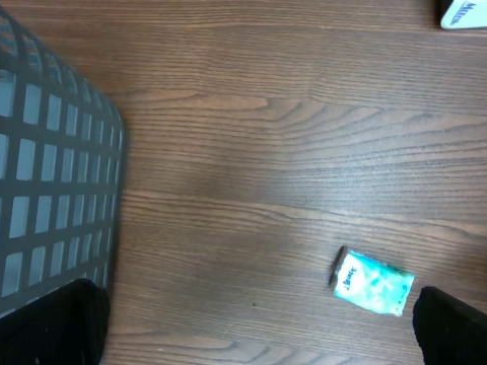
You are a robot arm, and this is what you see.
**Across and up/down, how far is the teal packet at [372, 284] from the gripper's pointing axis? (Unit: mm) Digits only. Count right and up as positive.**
(119, -173)

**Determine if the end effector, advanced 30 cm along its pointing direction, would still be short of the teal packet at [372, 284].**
No.

